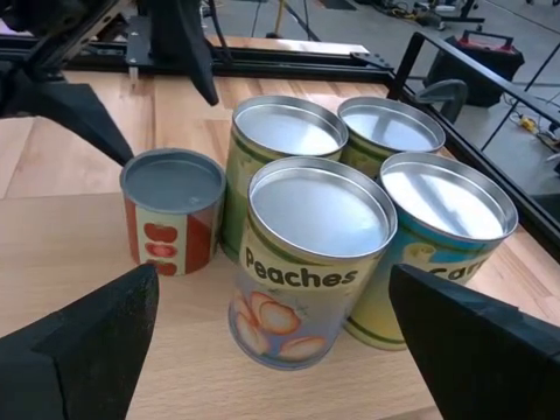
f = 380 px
point x=400, y=181 distance from viewpoint:
20 cm
point x=218, y=278 depth estimate:
25 cm
estimated depth of point x=97, y=181:
36 cm
